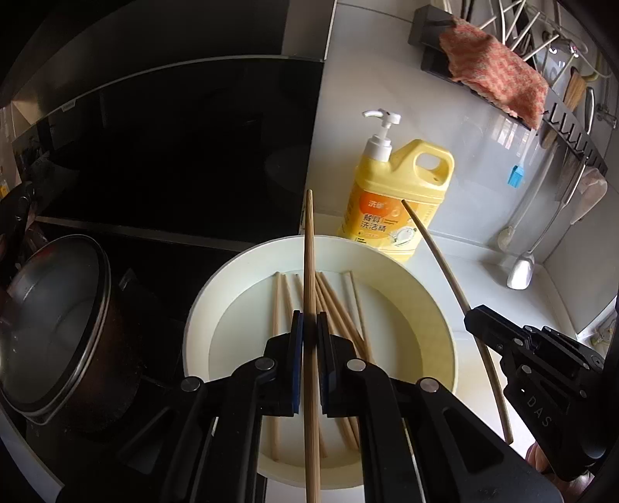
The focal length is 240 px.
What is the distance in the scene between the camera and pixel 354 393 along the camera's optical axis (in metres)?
0.07

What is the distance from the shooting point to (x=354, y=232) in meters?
0.35

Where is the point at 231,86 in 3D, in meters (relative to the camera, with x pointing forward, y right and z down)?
(0.212, -0.092, -0.200)

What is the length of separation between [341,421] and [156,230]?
42.7 cm

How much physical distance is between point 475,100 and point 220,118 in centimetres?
38.9

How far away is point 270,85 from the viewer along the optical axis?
213 millimetres

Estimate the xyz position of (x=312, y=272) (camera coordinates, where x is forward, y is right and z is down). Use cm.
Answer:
(14.8, 0.2, 0.9)

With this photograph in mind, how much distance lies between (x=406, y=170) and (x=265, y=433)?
350 mm

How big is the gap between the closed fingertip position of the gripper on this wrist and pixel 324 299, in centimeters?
18.1

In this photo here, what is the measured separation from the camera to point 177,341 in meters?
0.25

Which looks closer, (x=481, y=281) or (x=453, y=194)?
(x=453, y=194)

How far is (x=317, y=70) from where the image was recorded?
0.20m

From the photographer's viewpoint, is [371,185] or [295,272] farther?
[295,272]

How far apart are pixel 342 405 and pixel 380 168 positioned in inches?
10.93

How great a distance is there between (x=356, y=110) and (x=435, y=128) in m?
0.13

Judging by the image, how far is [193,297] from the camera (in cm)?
30.8

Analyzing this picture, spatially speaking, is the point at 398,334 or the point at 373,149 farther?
the point at 398,334

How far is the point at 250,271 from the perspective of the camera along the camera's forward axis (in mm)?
295

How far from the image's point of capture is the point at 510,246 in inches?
17.22

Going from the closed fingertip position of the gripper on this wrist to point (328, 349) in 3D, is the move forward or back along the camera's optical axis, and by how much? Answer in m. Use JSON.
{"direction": "back", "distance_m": 0.042}

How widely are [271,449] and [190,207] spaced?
1.156ft

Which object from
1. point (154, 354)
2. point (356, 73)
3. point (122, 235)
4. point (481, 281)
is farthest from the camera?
point (481, 281)

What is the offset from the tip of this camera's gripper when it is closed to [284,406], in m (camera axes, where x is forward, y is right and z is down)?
(-0.067, -0.007, 0.011)

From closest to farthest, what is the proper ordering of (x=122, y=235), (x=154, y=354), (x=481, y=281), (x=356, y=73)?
(x=154, y=354) → (x=356, y=73) → (x=122, y=235) → (x=481, y=281)

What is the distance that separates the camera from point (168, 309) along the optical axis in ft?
0.93

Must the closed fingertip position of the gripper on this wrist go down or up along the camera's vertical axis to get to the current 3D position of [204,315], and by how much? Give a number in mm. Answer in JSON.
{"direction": "down", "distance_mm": 27}

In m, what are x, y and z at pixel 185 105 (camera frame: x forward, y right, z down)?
(0.226, -0.158, -0.195)
